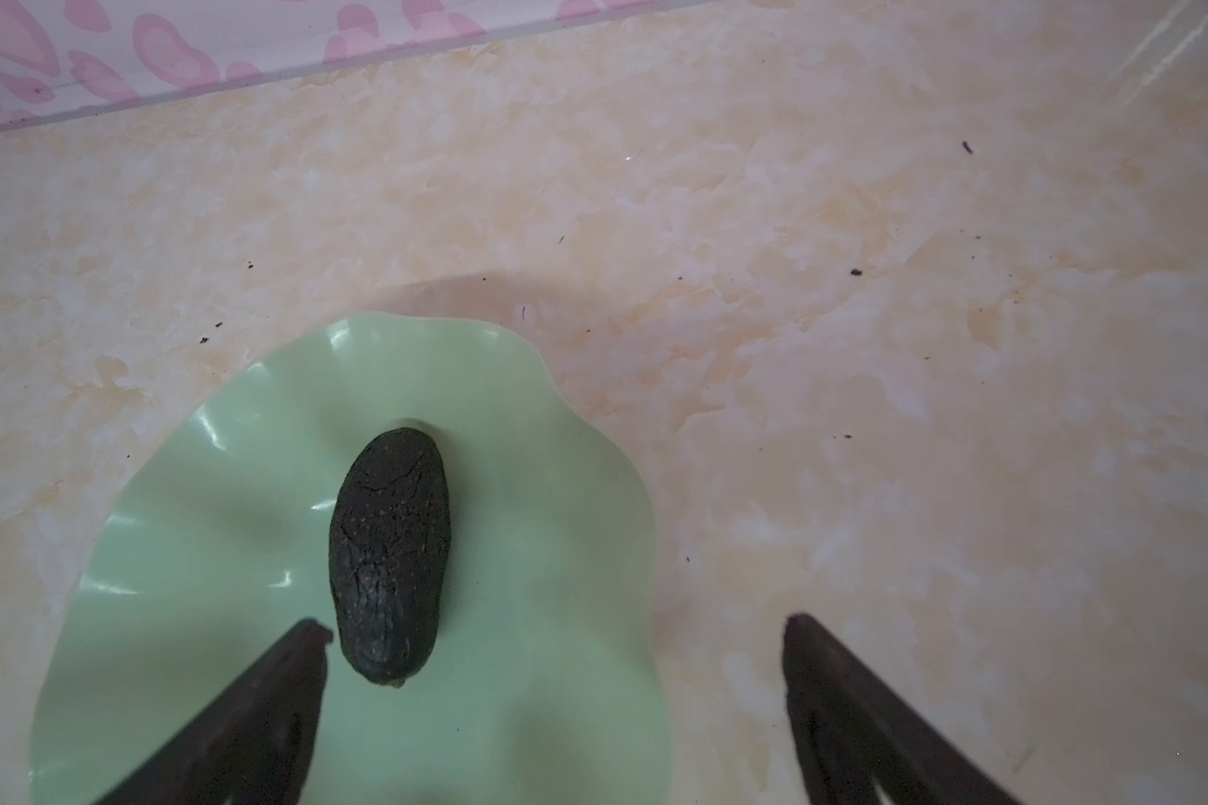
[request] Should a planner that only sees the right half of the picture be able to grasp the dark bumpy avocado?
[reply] No
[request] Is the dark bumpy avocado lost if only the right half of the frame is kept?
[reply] Yes
